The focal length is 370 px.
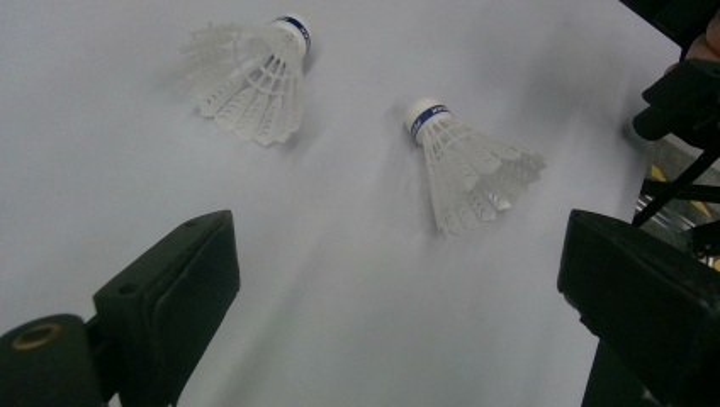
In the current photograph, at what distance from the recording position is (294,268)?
0.185 m

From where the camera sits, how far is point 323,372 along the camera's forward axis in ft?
0.560

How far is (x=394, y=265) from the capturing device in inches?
7.84

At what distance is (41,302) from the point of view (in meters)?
0.153

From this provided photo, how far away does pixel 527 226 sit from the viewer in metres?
0.230

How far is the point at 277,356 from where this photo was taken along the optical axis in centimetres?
16.8

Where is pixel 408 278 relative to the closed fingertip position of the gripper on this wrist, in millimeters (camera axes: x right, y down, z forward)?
(16, 33, 85)

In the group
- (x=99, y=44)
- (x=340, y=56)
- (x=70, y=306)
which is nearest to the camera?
(x=70, y=306)

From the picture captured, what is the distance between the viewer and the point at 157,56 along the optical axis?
208mm

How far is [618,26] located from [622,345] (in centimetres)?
37.6

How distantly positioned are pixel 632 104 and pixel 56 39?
1.315ft

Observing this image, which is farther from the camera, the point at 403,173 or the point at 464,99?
the point at 464,99

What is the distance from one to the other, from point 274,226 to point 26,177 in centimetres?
11.4

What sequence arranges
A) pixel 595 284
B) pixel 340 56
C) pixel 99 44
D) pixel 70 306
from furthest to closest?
pixel 340 56 → pixel 99 44 → pixel 70 306 → pixel 595 284

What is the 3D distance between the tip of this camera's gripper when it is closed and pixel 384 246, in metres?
0.090

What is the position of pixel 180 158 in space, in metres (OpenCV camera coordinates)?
(-0.093, -0.023, 0.190)

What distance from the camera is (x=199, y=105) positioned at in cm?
20.4

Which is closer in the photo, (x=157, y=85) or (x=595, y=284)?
(x=595, y=284)

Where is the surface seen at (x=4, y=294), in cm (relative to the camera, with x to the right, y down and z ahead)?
(-14.6, 3.7, 15.1)

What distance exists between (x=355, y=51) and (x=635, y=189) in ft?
0.737

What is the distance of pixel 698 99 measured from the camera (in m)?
0.153

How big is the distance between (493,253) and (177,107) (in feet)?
0.645

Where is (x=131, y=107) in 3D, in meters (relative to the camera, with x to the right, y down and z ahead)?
(-0.121, -0.051, 0.193)

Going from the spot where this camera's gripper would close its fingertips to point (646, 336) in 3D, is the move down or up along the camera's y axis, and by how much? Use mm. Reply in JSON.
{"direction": "down", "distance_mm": 17}

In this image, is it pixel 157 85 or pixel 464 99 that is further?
pixel 464 99

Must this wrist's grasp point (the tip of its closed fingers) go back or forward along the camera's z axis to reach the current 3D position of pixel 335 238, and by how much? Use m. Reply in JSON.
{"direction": "forward", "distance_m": 0.083}

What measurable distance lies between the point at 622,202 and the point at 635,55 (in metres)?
0.162
